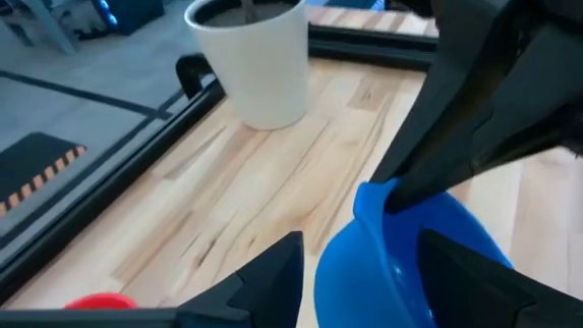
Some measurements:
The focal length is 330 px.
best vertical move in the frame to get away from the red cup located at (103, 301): up
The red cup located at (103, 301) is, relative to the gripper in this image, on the left.
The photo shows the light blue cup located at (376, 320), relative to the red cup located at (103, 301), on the right.
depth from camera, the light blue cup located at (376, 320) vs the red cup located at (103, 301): closer
